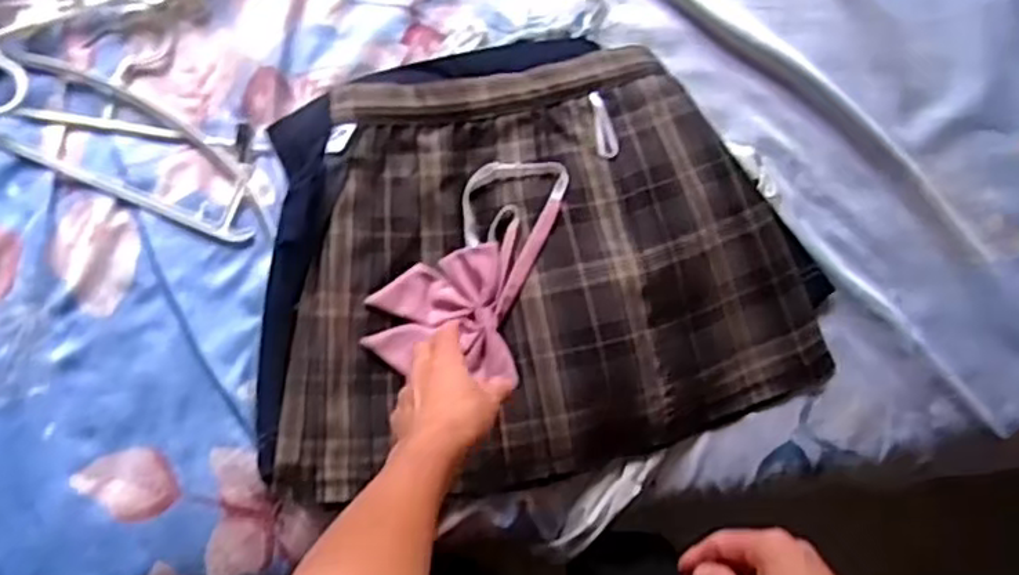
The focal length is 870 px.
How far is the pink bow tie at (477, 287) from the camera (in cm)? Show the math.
Endpoints: (533, 162), (478, 377)
True size ~ 20.8 cm
Apparent size = sqrt((533 - 478)**2 + (377 - 162)**2) = 222 px
Depth = focal length * true size / apparent size = 870 * 20.8 / 222 = 81.5 cm
